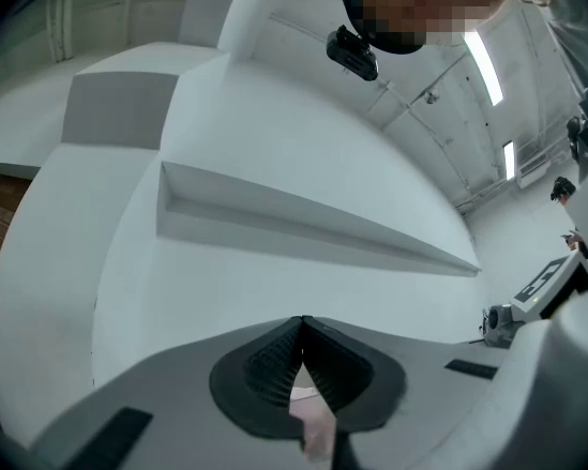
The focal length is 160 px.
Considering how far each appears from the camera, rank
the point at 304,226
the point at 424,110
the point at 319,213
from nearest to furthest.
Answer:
the point at 319,213 → the point at 304,226 → the point at 424,110

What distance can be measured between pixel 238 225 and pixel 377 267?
695 millimetres

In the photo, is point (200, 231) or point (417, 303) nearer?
point (200, 231)

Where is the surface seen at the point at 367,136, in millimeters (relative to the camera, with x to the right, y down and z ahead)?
(614, -838, 1180)

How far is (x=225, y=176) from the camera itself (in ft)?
1.36

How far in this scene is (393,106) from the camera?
4.452ft

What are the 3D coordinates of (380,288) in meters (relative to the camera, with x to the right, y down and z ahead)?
(0.431, 0.266, 0.722)

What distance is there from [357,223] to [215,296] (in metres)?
0.58

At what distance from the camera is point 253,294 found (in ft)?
1.54

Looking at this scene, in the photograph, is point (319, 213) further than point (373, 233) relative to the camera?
No

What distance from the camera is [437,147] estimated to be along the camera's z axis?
5.531 ft

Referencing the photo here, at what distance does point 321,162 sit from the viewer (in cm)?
64.2

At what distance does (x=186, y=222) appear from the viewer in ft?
1.52

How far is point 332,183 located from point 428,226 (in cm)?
96.1

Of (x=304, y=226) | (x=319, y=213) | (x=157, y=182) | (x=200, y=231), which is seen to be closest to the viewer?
(x=157, y=182)

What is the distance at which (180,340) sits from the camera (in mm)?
328

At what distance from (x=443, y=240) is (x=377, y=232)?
3.247 feet

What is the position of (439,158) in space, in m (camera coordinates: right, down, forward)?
(2.214, -1.196, 1.843)

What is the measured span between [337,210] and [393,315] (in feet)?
2.04

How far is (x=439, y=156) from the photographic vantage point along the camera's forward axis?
1812mm

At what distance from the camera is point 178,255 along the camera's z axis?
41.6 centimetres

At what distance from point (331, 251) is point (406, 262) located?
0.65 m

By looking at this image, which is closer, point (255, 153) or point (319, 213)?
point (255, 153)
